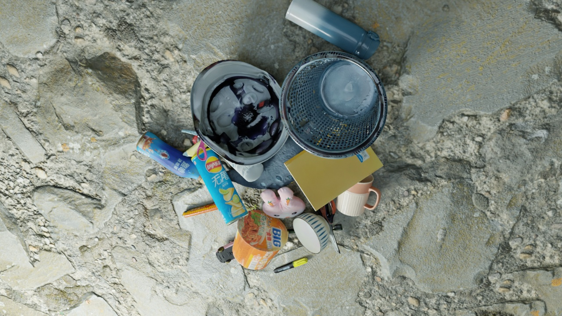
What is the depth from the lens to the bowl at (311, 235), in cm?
113.3
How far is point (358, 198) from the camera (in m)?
1.022
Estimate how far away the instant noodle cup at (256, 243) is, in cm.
116.6
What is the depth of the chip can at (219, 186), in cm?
110.6
